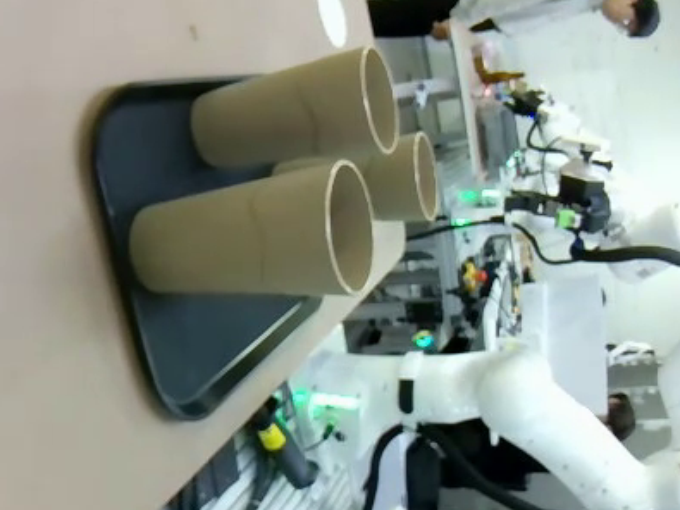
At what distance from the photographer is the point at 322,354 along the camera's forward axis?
1.05m

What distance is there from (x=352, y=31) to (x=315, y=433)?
2.072 ft

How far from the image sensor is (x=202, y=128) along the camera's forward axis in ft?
1.66

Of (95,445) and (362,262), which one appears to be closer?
(95,445)

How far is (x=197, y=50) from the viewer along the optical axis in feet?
1.74

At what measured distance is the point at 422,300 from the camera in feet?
8.54

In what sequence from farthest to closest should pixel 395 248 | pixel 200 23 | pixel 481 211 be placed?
pixel 481 211 > pixel 395 248 > pixel 200 23

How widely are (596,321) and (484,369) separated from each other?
1.70 metres

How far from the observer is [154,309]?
44.6cm

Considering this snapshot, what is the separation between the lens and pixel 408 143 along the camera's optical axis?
579 mm

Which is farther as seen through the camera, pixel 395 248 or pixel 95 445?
pixel 395 248

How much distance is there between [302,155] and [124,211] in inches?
5.85

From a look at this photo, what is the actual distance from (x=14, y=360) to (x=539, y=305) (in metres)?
2.42

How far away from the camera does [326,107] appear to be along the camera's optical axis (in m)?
0.46

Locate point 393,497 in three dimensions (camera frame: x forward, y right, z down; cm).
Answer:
(130.3, 12.5, 52.6)

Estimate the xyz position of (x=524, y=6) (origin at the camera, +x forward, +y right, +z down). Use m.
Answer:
(2.238, 0.723, -0.965)

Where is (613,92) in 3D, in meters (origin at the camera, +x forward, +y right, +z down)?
(4.511, 2.154, -1.300)

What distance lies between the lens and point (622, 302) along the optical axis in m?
4.52

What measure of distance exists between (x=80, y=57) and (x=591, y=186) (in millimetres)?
754

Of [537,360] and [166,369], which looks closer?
[166,369]

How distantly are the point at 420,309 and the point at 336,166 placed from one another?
2255mm

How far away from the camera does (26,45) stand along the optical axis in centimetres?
34.5

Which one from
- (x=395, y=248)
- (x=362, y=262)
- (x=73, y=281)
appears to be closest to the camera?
(x=73, y=281)
